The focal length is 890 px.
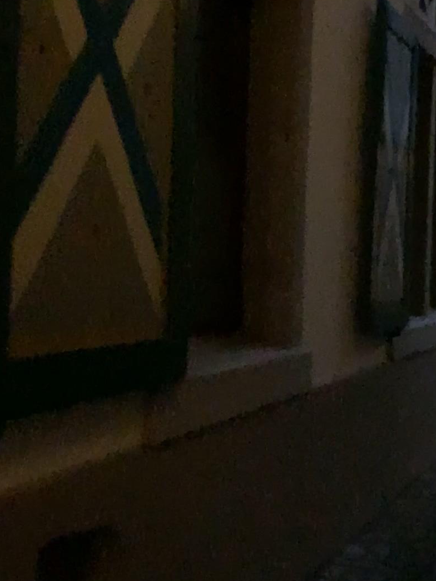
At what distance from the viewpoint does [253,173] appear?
11.3 feet

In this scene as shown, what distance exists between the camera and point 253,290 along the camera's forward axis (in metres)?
3.44

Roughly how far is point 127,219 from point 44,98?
45 cm

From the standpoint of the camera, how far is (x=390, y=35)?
4.39 metres

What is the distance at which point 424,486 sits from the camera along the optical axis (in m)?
4.87

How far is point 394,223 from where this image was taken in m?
4.52

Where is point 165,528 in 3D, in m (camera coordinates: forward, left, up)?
(2.56, 0.15, -0.66)

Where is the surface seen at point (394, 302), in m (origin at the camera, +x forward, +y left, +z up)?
(4.64, -0.89, -0.06)

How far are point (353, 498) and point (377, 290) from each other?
976mm

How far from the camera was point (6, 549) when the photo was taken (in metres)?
1.91

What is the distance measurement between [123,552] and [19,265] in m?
0.93

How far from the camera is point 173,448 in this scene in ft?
8.46

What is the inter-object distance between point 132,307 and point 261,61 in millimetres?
1538

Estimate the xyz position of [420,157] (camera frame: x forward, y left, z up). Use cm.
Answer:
(479, -107, 71)

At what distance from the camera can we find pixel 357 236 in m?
4.10

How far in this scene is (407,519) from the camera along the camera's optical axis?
4.34 m

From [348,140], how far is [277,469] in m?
1.48
